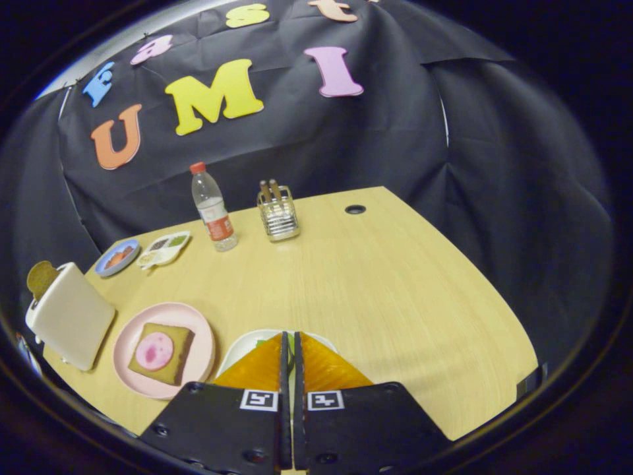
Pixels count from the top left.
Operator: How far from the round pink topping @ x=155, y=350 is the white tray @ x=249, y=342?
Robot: 140 millimeters
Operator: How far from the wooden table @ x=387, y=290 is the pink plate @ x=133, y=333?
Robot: 436 millimeters
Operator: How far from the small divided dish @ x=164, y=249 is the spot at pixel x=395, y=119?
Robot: 942 millimeters
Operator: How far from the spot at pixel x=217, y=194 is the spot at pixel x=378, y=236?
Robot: 358 millimeters
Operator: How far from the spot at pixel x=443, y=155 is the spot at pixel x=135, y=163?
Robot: 1298 millimeters
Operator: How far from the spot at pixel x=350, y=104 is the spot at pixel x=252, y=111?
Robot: 354 millimeters
